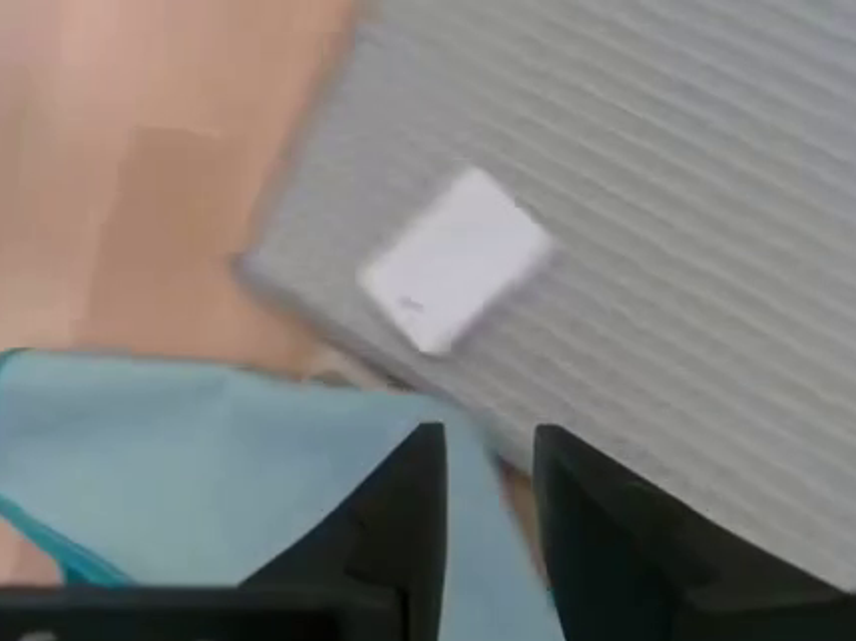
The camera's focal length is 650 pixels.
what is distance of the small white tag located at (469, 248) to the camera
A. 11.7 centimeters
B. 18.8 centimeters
B. 18.8 centimeters
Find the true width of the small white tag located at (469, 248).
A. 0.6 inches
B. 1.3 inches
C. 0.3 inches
B. 1.3 inches
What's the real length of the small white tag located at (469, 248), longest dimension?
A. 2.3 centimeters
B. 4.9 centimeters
B. 4.9 centimeters
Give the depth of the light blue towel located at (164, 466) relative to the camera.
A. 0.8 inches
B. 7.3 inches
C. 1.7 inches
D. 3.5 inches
B. 7.3 inches
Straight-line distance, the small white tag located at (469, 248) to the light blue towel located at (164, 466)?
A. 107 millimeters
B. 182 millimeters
A. 107 millimeters
